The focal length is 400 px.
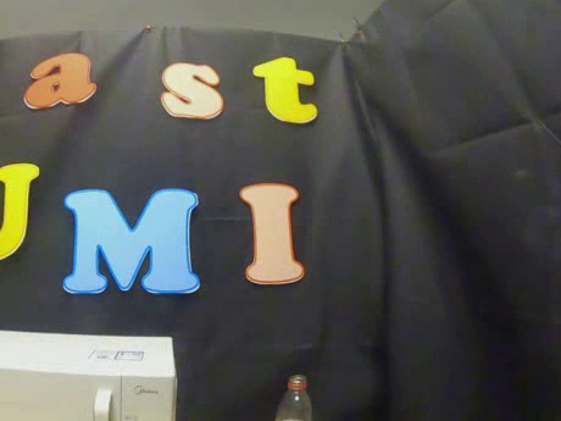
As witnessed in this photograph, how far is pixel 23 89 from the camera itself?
1.008m

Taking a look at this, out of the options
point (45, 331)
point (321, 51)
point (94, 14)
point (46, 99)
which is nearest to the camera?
point (45, 331)

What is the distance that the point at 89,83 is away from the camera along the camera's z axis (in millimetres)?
1070

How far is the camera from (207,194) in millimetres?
1057

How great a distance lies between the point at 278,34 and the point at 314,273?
951 millimetres

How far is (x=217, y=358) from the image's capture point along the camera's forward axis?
941 millimetres

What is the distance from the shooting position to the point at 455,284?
0.881 m

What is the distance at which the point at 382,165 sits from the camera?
1.122 meters

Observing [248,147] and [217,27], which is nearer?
[248,147]

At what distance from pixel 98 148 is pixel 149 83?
0.292 meters

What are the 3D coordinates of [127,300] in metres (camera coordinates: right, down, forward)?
(-0.376, 0.255, 0.914)

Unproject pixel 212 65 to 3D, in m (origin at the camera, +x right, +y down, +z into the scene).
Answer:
(-0.172, -0.538, 1.207)

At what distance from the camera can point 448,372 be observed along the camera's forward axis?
0.804 metres

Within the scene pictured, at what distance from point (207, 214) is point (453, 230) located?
629 mm

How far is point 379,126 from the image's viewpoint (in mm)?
1168

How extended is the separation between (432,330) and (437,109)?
608mm

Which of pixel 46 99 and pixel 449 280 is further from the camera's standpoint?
pixel 46 99

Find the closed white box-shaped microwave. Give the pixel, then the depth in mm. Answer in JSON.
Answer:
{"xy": [50, 406], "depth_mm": 418}
